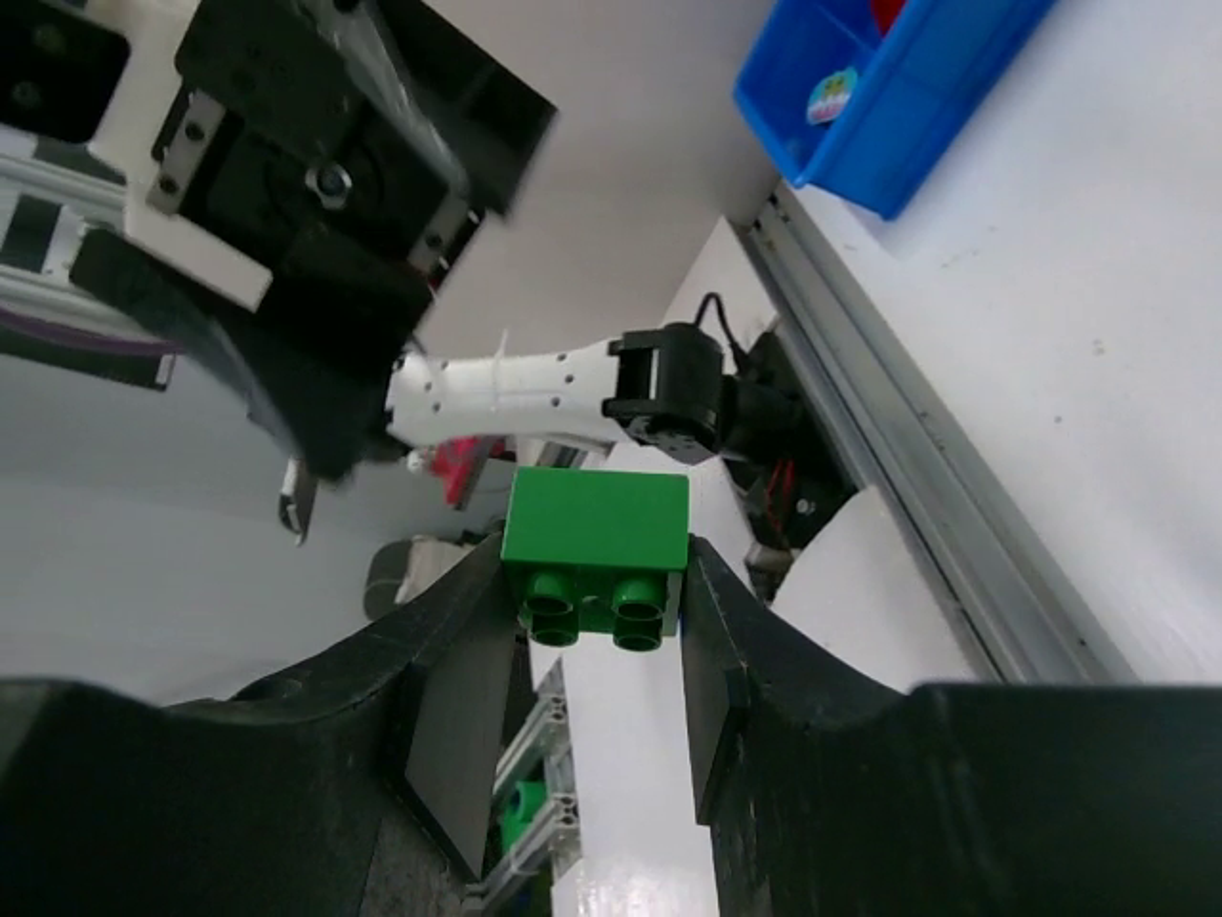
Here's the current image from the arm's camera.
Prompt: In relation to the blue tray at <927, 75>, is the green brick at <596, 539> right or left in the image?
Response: left

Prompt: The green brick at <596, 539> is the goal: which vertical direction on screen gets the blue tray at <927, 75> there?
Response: down

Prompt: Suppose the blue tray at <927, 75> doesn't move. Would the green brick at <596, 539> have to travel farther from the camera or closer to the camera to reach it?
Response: farther

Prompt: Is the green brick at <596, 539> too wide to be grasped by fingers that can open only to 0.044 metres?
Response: No

